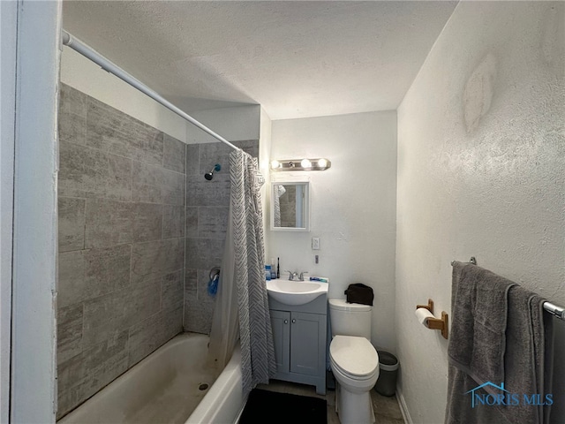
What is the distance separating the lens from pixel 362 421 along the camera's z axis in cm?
146

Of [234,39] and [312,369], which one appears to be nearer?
[234,39]

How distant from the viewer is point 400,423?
1.54m

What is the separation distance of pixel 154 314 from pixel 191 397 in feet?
2.19

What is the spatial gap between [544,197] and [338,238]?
60.5 inches

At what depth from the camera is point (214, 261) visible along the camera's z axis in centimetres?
199

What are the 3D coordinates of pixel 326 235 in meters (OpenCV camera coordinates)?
(0.42, 0.22, 2.13)

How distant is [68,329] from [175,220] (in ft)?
3.16

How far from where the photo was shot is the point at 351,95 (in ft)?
5.88

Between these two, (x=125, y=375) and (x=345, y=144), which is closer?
(x=125, y=375)

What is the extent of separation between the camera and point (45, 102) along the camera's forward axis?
0.30 meters

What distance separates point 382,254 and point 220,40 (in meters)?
2.00

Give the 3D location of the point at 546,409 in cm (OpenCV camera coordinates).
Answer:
(66, 49, 56)

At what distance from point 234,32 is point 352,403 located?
2344 mm

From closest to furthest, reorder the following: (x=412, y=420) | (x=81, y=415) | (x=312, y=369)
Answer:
(x=81, y=415)
(x=412, y=420)
(x=312, y=369)

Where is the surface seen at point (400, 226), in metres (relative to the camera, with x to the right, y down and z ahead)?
(0.99, 0.12, 1.87)

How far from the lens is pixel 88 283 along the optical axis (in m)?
1.24

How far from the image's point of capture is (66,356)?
1.14 m

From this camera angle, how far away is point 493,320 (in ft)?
2.16

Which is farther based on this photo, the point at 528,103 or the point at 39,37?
the point at 528,103

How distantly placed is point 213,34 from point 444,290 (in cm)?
178

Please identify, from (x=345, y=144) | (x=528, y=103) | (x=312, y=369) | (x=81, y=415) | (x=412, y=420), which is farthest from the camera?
(x=345, y=144)

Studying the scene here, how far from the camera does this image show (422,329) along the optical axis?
1.35 m
